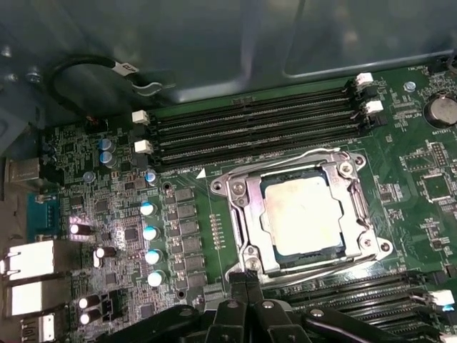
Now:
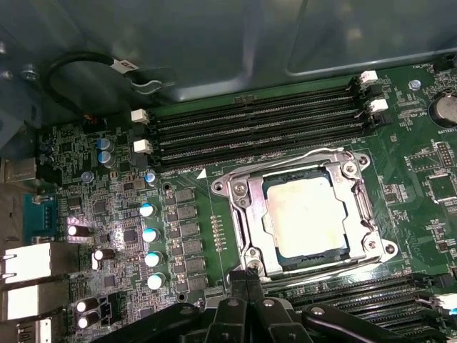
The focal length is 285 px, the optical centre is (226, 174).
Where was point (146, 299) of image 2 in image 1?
[147, 296]
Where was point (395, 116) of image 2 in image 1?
[391, 117]
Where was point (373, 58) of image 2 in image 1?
[369, 60]
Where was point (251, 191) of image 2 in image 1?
[249, 191]
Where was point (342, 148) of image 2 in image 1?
[338, 149]
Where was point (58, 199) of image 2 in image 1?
[60, 199]
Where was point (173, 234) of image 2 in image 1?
[172, 233]
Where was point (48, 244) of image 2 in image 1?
[51, 242]
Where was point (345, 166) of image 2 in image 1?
[342, 166]
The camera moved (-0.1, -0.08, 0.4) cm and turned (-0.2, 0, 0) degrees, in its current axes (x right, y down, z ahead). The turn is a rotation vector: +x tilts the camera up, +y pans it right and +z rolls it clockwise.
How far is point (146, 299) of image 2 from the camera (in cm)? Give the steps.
In image 1: (147, 296)
Lens distortion: small
With the camera's turn undone = (147, 296) rotated by (0.2, 0, 0) degrees = (147, 295)
Disparity in y = 295 - 299 = -4 px, too small to triangulate
Estimated depth ~ 16.3 cm
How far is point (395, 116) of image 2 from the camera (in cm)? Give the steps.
In image 1: (391, 117)
Lens distortion: small
With the camera's turn undone = (391, 117) rotated by (0.2, 0, 0) degrees = (391, 116)
Disparity in x = 391 - 395 = -4 px, too small to triangulate
Estimated depth ~ 19.0 cm
